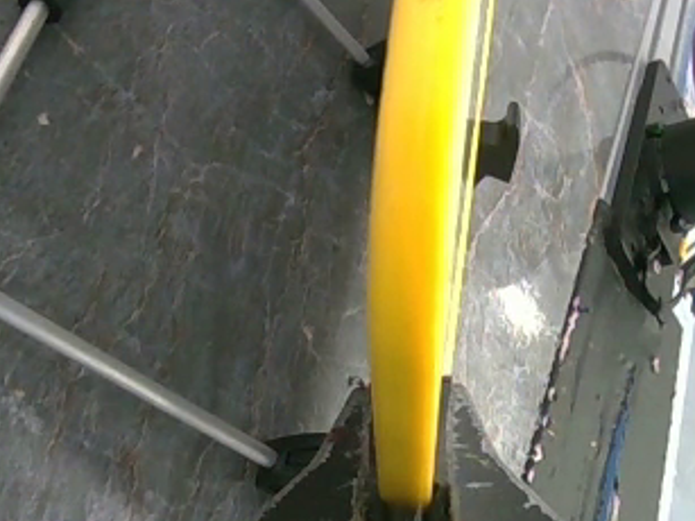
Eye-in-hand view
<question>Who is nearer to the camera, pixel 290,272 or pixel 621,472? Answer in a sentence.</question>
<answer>Pixel 290,272 is nearer the lens.</answer>
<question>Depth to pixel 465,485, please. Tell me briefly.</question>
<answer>3.9 in from the camera.</answer>
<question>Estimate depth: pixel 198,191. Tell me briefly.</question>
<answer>9.7 in, roughly.</answer>
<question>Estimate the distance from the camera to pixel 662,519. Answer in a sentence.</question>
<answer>I'd say 17.4 in.</answer>
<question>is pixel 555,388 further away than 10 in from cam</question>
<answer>yes</answer>
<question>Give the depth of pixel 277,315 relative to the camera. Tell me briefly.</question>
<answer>Roughly 10.1 in from the viewpoint.</answer>
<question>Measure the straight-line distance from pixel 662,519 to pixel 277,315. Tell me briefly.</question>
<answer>Close to 11.2 in.</answer>
